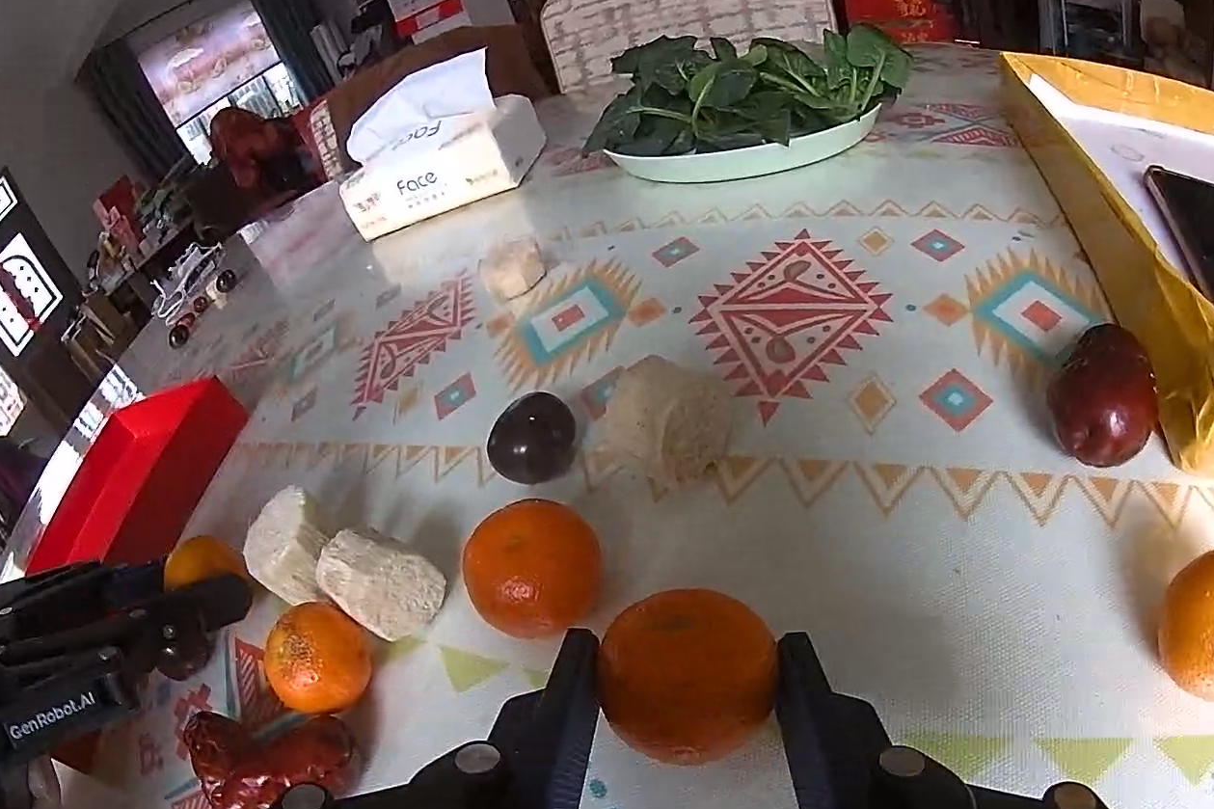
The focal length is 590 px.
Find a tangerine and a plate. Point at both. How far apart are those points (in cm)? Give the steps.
Tangerine: at (687, 660), depth ~ 10.6 cm
Plate: at (763, 160), depth ~ 26.5 cm
Difference in the image plane ~ 20.3 cm
Depth difference = 26.5 - 10.6 = 15.9 cm
Straight-line distance = sqrt(difference in the image plane**2 + depth difference**2) = sqrt(20.3**2 + 15.9**2) = 25.8 cm
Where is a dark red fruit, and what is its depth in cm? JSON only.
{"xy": [1100, 395], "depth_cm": 11.8}
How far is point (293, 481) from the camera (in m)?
0.23
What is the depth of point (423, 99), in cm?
32.8
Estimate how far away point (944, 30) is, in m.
1.56
